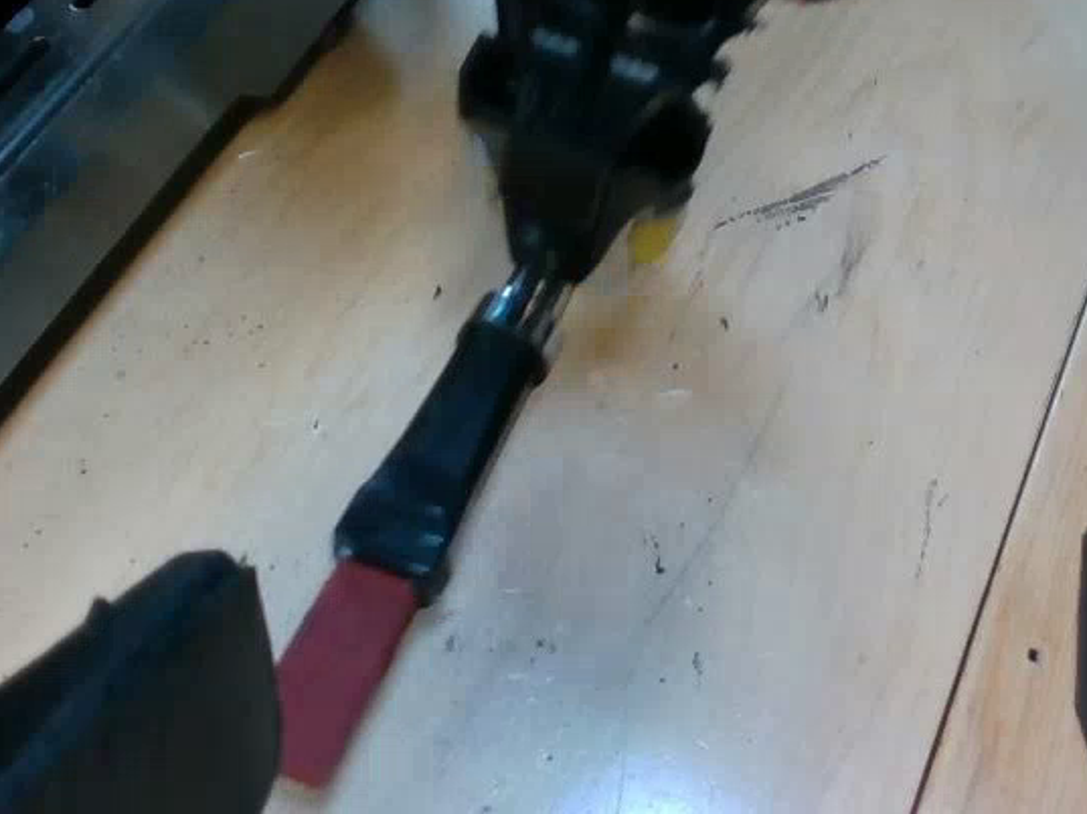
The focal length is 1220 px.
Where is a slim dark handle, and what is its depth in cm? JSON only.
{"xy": [399, 521], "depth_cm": 30.4}
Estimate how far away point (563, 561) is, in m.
0.32
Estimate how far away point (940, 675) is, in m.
0.32
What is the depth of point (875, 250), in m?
0.38
